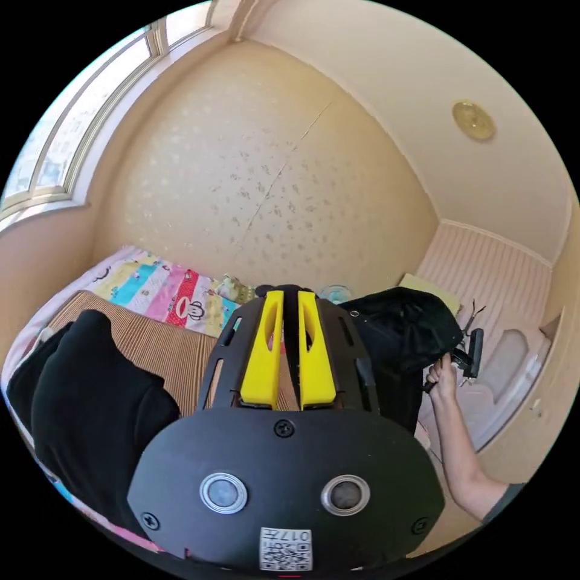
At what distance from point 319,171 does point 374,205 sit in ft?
3.217

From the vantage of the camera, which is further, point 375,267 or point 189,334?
point 375,267

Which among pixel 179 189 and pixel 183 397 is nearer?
pixel 183 397

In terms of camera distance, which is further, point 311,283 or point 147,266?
point 311,283

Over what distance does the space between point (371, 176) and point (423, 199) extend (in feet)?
4.953

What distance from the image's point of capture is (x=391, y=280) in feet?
9.625

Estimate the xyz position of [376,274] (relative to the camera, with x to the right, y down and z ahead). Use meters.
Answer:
(1.447, -0.366, 2.710)

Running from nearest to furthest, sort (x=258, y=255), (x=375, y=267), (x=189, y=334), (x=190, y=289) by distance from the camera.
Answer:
(x=189, y=334), (x=190, y=289), (x=258, y=255), (x=375, y=267)

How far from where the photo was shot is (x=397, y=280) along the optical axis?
3.012 metres

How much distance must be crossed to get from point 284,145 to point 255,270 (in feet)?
4.688

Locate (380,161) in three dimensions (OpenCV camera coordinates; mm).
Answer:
(1235, -1882, 1758)

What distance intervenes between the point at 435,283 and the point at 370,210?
7.088ft

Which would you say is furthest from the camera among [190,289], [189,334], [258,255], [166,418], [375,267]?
[375,267]

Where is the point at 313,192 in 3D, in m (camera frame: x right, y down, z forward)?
(0.245, -1.176, 1.729)

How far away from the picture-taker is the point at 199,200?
1377mm

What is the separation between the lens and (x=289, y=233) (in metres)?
1.872

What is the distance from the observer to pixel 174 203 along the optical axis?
1.294 metres

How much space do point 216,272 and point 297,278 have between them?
996 mm

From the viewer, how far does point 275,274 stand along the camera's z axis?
204.8 cm

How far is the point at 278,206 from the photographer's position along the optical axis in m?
1.680

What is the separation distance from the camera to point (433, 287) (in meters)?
2.424

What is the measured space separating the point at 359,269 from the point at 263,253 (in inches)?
59.15

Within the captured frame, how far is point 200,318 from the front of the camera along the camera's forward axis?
1.108m
